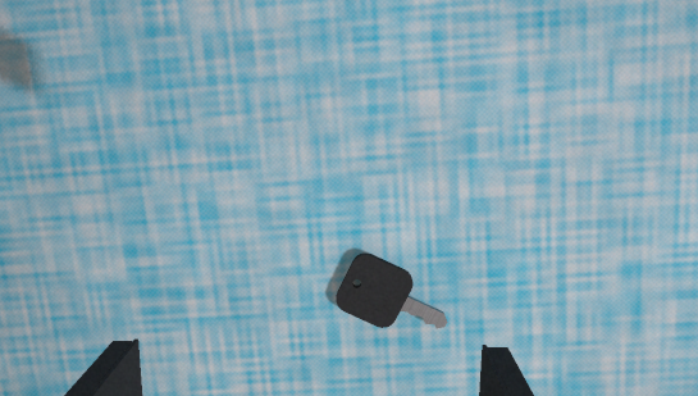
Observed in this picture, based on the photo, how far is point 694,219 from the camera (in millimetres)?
224

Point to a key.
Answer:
(382,294)

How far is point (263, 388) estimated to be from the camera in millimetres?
248

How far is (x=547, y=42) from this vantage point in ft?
0.69

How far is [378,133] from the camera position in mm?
220

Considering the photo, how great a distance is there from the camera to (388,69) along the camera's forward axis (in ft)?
0.70

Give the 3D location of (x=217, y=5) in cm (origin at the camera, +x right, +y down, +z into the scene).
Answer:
(-5.3, -7.8, 21.0)

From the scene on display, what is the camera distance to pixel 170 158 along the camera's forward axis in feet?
0.74

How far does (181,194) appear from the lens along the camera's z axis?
228mm

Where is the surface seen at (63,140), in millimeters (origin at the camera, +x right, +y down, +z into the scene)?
(-122, -25, 224)

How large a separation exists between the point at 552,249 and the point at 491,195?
0.04 meters

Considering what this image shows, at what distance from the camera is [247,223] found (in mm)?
230
